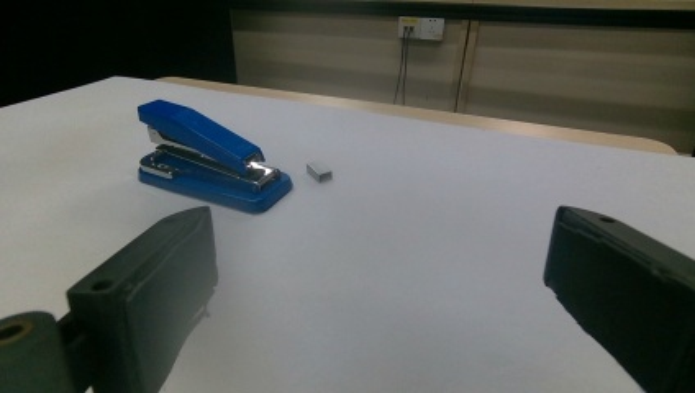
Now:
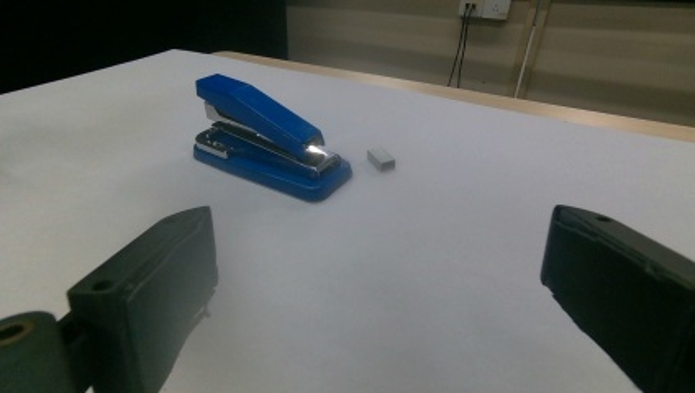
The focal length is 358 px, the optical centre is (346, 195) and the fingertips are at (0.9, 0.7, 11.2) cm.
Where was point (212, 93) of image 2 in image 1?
[155, 117]
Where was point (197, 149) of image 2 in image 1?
[142, 172]
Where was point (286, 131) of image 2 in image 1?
[227, 150]
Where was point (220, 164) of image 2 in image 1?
[165, 184]
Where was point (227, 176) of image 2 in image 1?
[172, 195]
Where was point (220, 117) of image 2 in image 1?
[164, 140]
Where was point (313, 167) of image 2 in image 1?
[255, 182]
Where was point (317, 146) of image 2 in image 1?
[257, 162]
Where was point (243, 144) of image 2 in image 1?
[187, 165]
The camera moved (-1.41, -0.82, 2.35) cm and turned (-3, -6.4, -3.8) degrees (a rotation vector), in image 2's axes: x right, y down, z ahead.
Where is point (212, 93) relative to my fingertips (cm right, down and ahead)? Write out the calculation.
Same point in image 1: (155, 117)
Lens distortion: small
Corrected for the turn = (155, 117) rotated by (3, 6.4, 3.8) degrees = (207, 91)
Disparity in x = 207 - 212 = -5 px, too small to triangulate
Depth by eye ≈ 26.7 cm
Right of the camera = (x - centre x) · depth / focal length = (212 - 346) · 26.7 / 358 = -10.0 cm
Down from the camera = (y - centre y) · depth / focal length = (93 - 195) · 26.7 / 358 = -7.6 cm
Offset = (right, down, depth) - fingertips = (-10.0, -7.6, 26.7) - (0.9, 0.7, 11.2) = (-10.9, -8.3, 15.5) cm
Between the fingers? no
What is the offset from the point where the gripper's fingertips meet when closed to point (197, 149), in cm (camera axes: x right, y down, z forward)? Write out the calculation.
Same point in image 1: (142, 172)
Lens distortion: small
Corrected for the turn = (142, 172) rotated by (3, 6.4, 3.8) degrees = (193, 143)
Disparity in y = 143 - 149 = -6 px, too small to triangulate
Depth by eye ≈ 28.9 cm
Right of the camera = (x - centre x) · depth / focal length = (197 - 346) · 28.9 / 358 = -12.0 cm
Down from the camera = (y - centre y) · depth / focal length = (149 - 195) · 28.9 / 358 = -3.7 cm
Offset = (right, down, depth) - fingertips = (-12.0, -3.7, 28.9) - (0.9, 0.7, 11.2) = (-12.9, -4.4, 17.7) cm
Between the fingers? no
